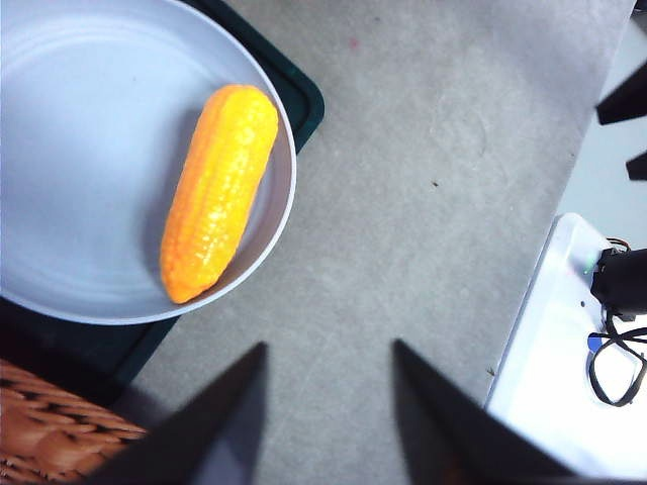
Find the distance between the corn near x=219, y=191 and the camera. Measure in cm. 25.9 cm
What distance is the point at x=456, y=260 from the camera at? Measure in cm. 38.7 cm
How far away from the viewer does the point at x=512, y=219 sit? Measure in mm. 423 mm
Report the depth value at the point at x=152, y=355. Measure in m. 0.270 m
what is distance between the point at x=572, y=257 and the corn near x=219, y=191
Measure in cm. 35.3 cm
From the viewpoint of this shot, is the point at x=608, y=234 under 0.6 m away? yes
